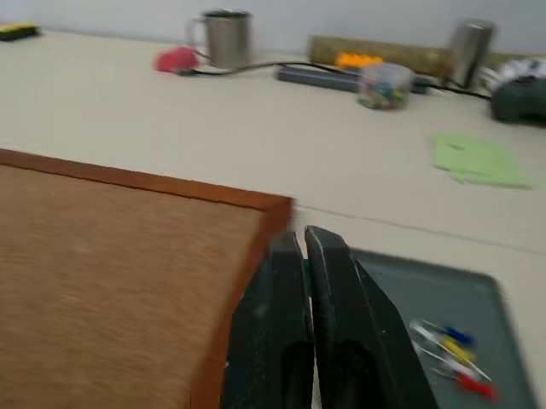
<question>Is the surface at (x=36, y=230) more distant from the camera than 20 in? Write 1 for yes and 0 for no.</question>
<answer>0</answer>
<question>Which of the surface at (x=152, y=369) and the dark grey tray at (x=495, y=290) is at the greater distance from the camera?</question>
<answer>the dark grey tray at (x=495, y=290)</answer>
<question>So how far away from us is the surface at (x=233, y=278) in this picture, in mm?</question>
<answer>184 mm</answer>
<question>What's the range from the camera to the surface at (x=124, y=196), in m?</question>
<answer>0.237 m</answer>
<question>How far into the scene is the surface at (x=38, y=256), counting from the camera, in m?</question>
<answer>0.191 m</answer>
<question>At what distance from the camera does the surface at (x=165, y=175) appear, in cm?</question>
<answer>27.6 cm</answer>
